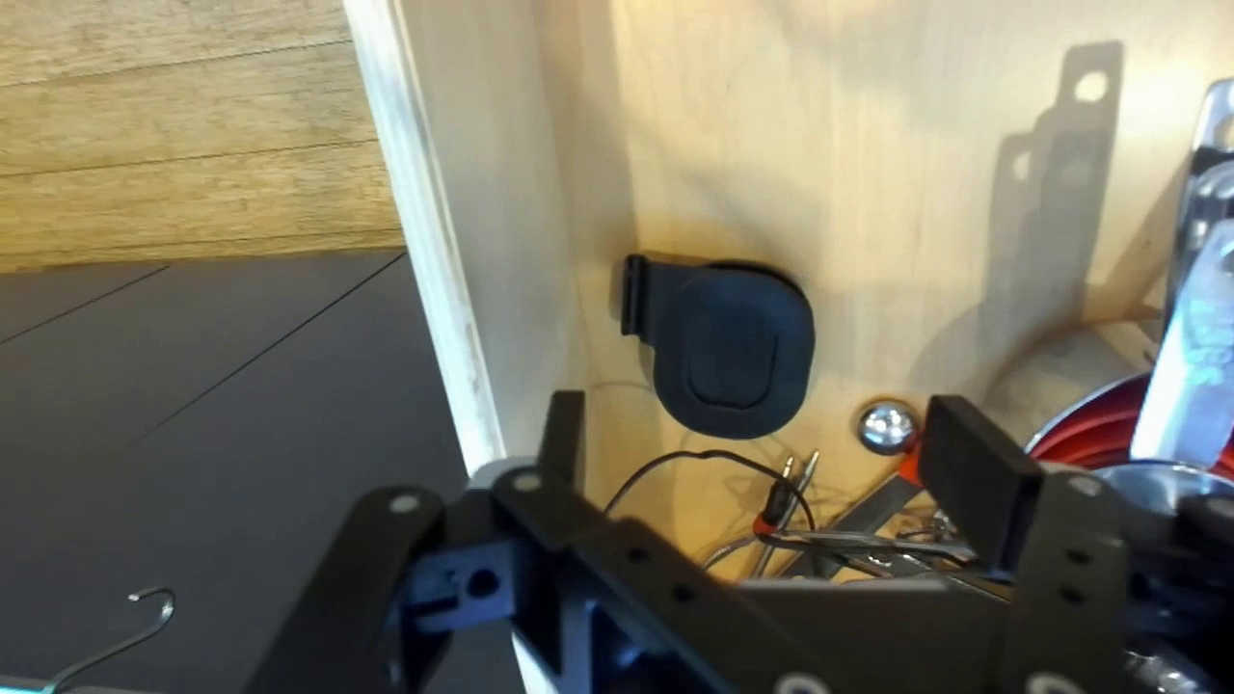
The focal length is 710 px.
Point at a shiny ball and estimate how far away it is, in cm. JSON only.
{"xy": [887, 426], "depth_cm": 25.5}
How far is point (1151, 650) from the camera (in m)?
0.118
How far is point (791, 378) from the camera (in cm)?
24.3
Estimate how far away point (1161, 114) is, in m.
0.197
